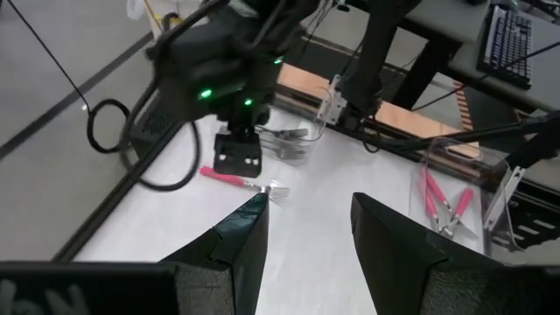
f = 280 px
camera distance: pixel 156,155 less than pixel 77,192? Yes.
Tell me how far into the scene pixel 115,245 sits, measured from the camera. I need it in meters. 0.494m.
what is distance of pixel 65,143 to the camera
I need it in meters. 1.551m.
Camera-to-pixel 381,206 range? I need it in meters. 0.091m.
How far into the scene is pixel 155,203, counting from the camera? I need it in meters. 0.548m.
How far would I have to move to get from pixel 155,203 to pixel 65,143 in a straight line? I need it in meters. 1.395m.
Does pixel 528,28 sit beyond the 2m mark from the camera? No.
Next, the distance between pixel 528,28 and pixel 77,192. I need it in meters. 2.049m.
